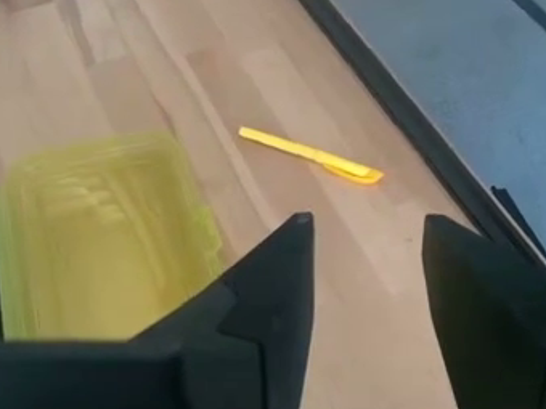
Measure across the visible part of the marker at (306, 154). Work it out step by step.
Physical size ≈ 13.9 cm
Edge pixels: (238, 130), (379, 180)
Size in the image = √((379 - 238)² + (180 - 130)²) = 150 px
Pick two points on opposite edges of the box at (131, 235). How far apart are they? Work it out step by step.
Physical size ≈ 15.4 cm
Edge pixels: (18, 252), (214, 223)
Size in the image = √((214 - 18)² + (252 - 223)²) = 198 px
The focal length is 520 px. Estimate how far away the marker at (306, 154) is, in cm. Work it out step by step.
Depth = focal length · physical size / size in the image = 520 · 13.9 / 150 = 48.2 cm
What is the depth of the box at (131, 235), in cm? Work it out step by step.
Depth = focal length · physical size / size in the image = 520 · 15.4 / 198 = 40.4 cm
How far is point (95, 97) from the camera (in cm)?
49.9
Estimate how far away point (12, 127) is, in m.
0.472
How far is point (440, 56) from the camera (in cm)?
181.0
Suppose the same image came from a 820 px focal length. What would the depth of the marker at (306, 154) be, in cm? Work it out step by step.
Depth = focal length · physical size / size in the image = 820 · 13.9 / 150 = 76.0 cm
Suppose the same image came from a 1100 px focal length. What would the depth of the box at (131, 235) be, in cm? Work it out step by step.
Depth = focal length · physical size / size in the image = 1100 · 15.4 / 198 = 85.6 cm
